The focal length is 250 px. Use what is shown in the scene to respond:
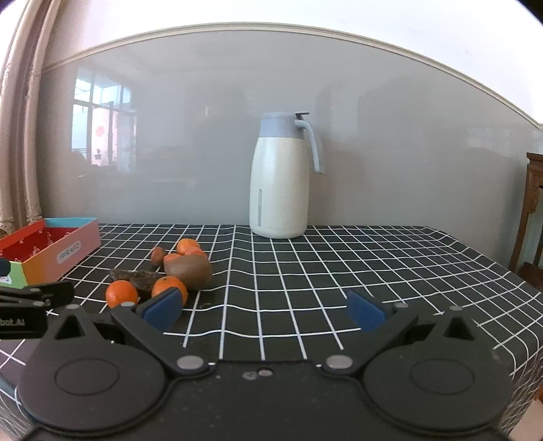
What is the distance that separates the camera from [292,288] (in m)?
0.330

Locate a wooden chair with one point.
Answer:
[533,182]

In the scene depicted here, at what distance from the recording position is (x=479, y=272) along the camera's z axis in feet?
1.139

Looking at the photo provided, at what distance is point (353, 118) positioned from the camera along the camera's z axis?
57.6 centimetres

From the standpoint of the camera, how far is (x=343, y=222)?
64.3cm

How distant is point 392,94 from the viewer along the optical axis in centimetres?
56.0

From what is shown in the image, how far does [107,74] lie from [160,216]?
450mm

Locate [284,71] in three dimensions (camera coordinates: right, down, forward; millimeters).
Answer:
(46, -397, 537)

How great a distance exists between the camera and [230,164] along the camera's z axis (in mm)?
590

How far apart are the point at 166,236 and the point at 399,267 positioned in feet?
1.515

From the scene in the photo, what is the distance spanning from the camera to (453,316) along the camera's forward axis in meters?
0.068

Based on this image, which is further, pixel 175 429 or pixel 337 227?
pixel 337 227

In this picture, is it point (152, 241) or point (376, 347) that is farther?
point (152, 241)

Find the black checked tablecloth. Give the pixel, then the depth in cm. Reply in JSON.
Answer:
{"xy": [373, 271], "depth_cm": 37.9}

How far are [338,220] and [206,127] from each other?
15.99 inches

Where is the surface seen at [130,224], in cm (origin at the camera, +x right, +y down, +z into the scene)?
(-34.8, -1.8, 58.4)

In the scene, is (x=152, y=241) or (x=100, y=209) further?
(x=100, y=209)

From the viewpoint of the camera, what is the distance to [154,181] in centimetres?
58.8

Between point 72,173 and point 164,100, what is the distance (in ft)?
1.146
